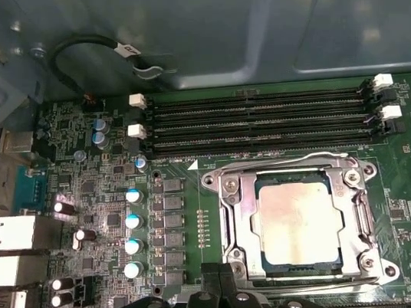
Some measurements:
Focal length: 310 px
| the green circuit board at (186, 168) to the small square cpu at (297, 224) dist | 2.8 inches |
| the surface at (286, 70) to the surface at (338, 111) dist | 1.6 inches |
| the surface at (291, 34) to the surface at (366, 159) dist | 3.4 inches |
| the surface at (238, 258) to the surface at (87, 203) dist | 3.8 inches |
